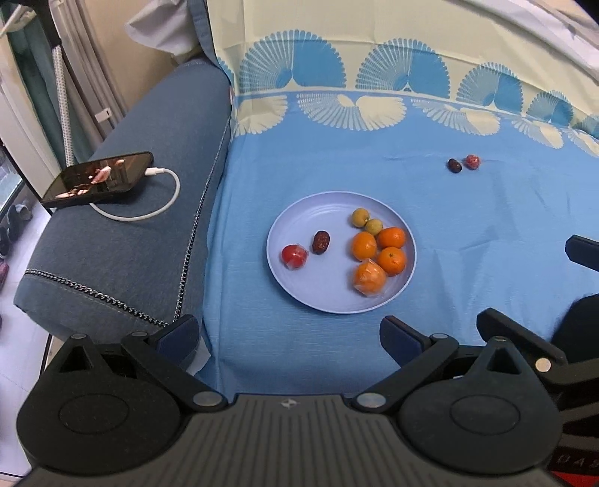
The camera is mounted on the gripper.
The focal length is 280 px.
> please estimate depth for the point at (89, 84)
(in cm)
54.1 cm
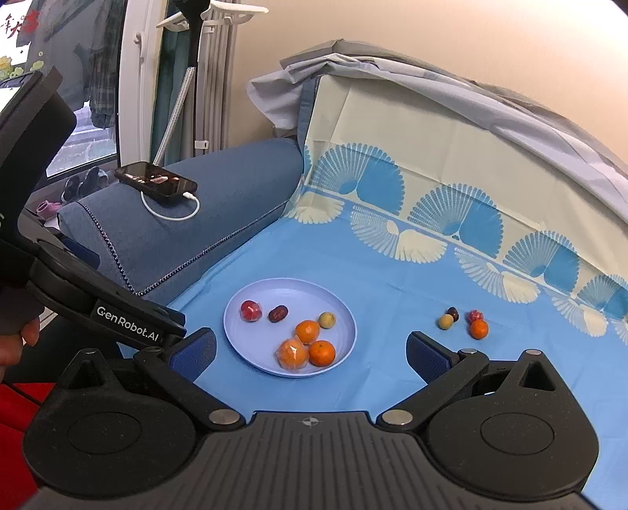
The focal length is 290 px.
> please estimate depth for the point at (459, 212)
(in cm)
71.8 cm
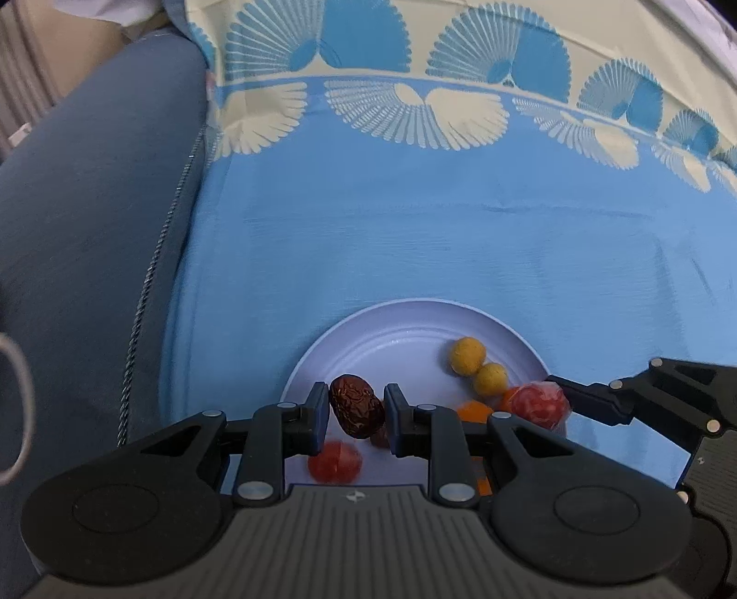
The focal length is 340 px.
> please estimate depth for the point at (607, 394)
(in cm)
13.8 cm
